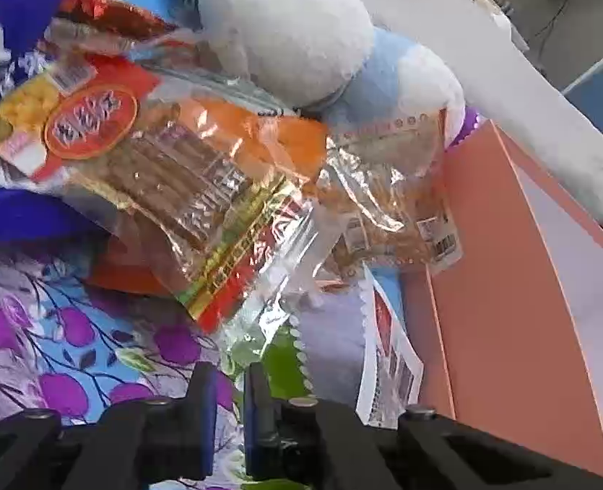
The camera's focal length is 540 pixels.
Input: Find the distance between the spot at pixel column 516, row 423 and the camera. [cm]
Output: Approximately 27.0 centimetres.
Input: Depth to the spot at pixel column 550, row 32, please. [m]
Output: About 1.982 metres from the camera.
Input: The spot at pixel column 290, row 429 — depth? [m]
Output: Maybe 0.105 metres.
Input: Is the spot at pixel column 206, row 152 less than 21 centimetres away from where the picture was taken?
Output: No.
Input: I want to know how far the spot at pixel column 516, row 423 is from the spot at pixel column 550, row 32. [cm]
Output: Approximately 218.7 centimetres.
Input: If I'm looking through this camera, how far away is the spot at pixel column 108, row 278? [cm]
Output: Roughly 23.8 centimetres.
